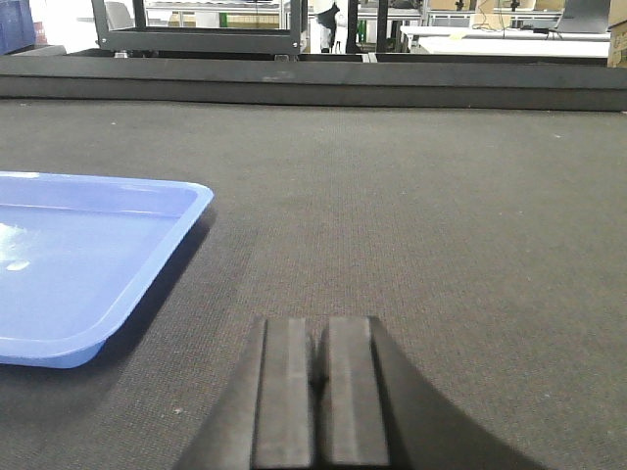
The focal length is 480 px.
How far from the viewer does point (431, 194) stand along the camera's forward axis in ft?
1.832

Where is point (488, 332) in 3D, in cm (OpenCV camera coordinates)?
(12.1, 7.8, 33.3)

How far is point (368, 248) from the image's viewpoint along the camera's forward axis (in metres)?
0.443

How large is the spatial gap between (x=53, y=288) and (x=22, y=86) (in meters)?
0.720

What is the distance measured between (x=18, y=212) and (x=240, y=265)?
256mm

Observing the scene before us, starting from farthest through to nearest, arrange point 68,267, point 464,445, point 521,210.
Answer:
point 521,210 → point 68,267 → point 464,445

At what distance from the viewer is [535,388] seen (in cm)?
28.8

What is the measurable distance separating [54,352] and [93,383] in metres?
0.032

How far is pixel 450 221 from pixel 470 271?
0.097 m

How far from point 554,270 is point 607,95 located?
0.613 meters

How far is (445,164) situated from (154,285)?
0.420 meters

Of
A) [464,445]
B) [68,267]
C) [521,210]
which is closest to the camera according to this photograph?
[464,445]

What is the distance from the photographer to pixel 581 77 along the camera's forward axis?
0.850 meters

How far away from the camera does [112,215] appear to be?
0.491 meters

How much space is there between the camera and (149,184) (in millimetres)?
502

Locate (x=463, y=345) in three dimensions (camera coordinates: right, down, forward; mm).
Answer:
(100, 84, 321)

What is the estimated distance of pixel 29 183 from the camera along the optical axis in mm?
510

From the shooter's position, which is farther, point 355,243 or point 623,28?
point 623,28

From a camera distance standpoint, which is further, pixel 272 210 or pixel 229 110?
pixel 229 110

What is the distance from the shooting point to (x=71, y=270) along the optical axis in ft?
1.314

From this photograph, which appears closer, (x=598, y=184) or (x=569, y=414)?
(x=569, y=414)

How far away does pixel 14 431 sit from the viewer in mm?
260

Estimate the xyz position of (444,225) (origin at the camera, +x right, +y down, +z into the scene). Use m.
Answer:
(0.132, 0.007, 0.483)
